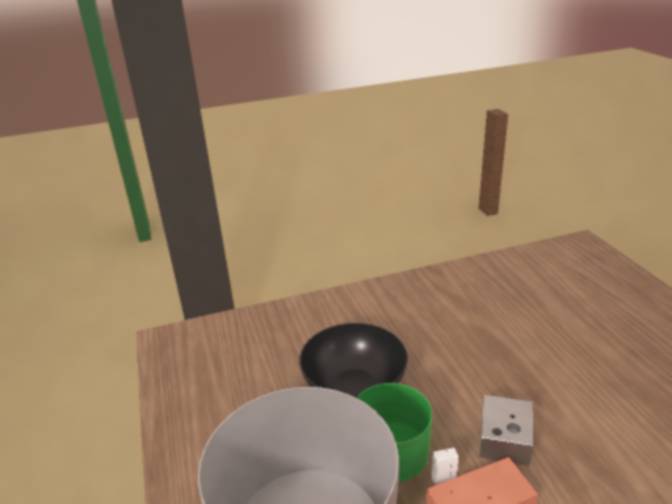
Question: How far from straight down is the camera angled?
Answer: 59 deg

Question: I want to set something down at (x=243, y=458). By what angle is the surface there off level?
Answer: 83 deg

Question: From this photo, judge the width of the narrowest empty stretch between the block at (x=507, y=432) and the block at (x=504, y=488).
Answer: 15 mm

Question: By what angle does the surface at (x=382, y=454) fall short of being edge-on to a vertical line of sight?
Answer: 4 deg

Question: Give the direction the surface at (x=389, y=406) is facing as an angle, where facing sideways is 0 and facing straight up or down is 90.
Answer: 2 deg

